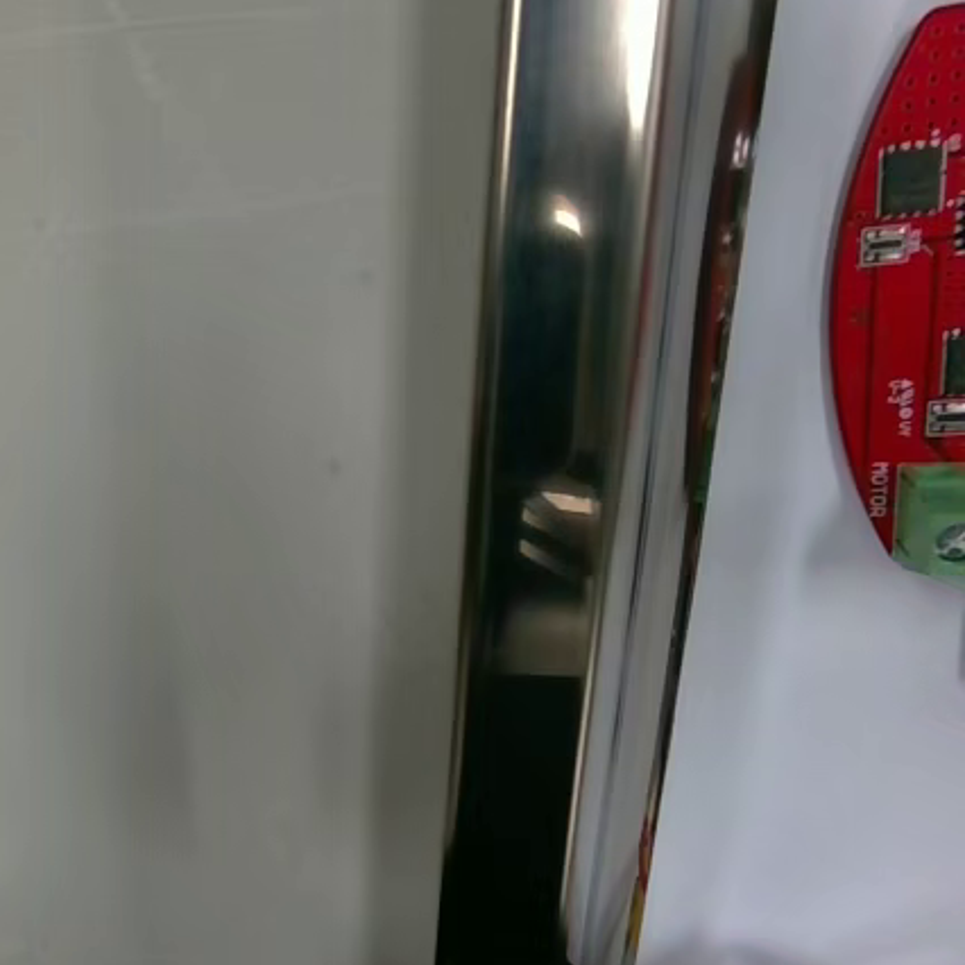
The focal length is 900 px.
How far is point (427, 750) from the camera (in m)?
0.114
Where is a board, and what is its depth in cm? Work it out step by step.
Position in the image: (907, 306)
Edges: (897, 57), (897, 560)
Apparent size = 560 − 57 = 503 px
Real size ≈ 4.9 cm
Distance from the camera = focal length × real size / apparent size = 900 × 4.9 / 503 = 8.8 cm
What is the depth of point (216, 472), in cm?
10.7
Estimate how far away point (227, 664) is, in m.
0.115
